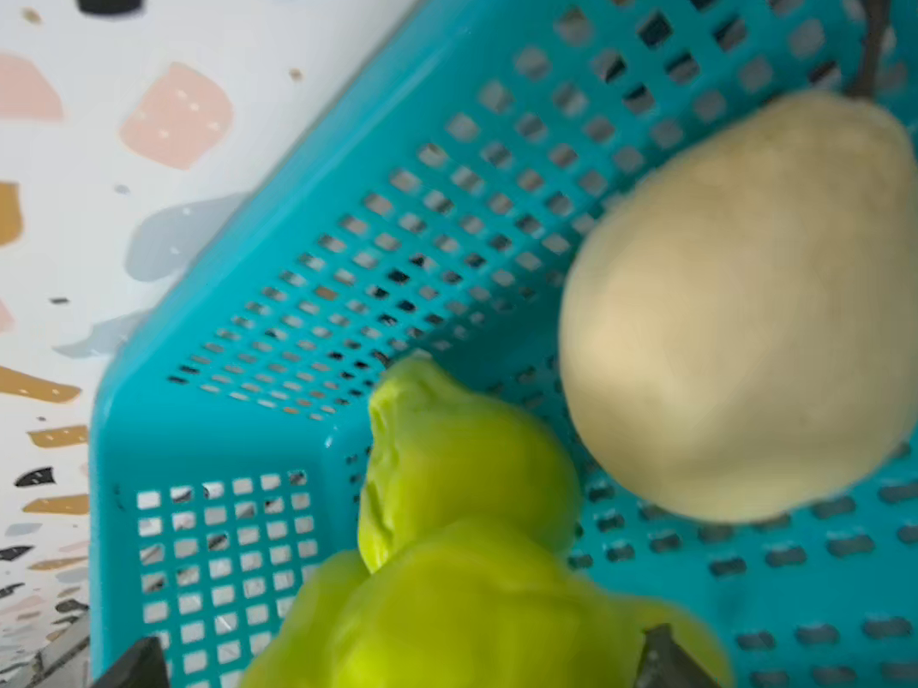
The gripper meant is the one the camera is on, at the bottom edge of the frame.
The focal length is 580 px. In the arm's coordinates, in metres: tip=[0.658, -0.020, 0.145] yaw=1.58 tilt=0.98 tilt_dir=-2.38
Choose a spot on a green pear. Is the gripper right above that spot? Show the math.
Green pear: at (467, 682)
Where the gripper would land: (550, 618)
Offset right in the image ≈ -0.012 m
Offset up in the image ≈ -0.012 m
Image right, in the arm's axes = (cos(yaw), sin(yaw)) = (cos(1.58), sin(1.58)) = (-0.009, 1.000)
Image up, in the arm's axes = (-sin(yaw), cos(yaw)) = (-1.000, -0.009)
Move = offset right · image right + offset up · image up = -0.012 · (-0.009, 1.000) + (-0.012) · (-1.000, -0.009) = (0.012, -0.012) m
New position = tip + move = (0.658, -0.020) + (0.012, -0.012) = (0.670, -0.032) m
Length of the move = √(0.012² + (-0.012)²) = 0.017 m
Lined up (within 0.02 m)? 0.017 < 0.02, so yes
